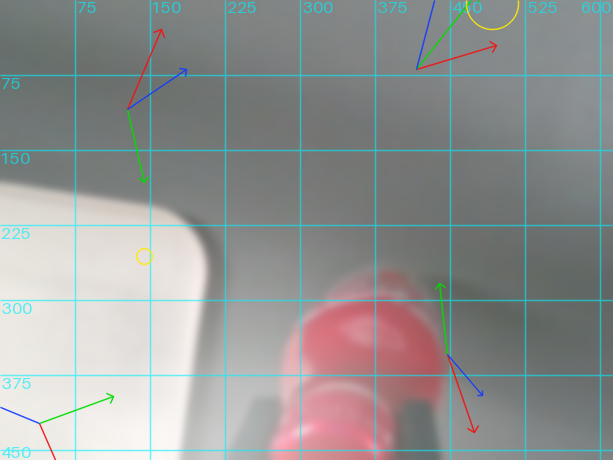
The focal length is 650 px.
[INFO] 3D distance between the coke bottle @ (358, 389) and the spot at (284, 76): 24.7 cm
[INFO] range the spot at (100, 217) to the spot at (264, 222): 9.1 cm
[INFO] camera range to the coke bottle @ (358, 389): 14.6 cm
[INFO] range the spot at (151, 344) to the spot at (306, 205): 11.6 cm
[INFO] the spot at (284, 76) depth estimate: 36.0 cm
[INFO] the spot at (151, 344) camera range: 37.5 cm
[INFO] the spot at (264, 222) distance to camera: 36.5 cm
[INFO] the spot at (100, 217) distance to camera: 37.4 cm
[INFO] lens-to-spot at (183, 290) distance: 37.1 cm
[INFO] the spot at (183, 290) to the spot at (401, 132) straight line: 14.9 cm
